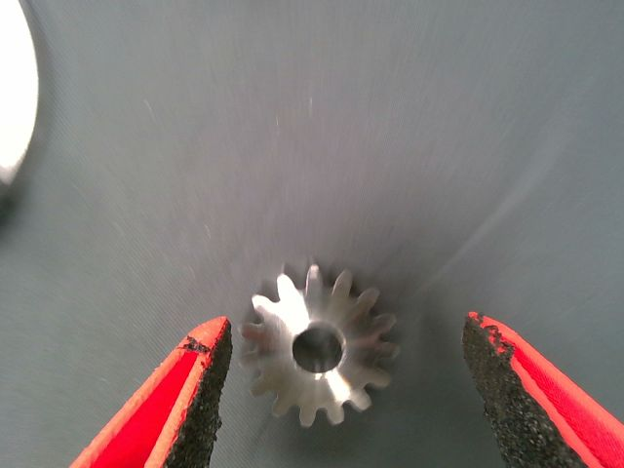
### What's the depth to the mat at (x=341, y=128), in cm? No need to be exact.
14 cm

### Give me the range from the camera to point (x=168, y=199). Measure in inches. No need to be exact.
6 in

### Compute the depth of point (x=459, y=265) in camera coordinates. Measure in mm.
146 mm

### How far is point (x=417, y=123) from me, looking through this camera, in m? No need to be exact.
0.14 m

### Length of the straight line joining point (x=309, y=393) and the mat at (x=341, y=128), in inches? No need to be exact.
4 in

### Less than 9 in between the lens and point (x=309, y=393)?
Yes

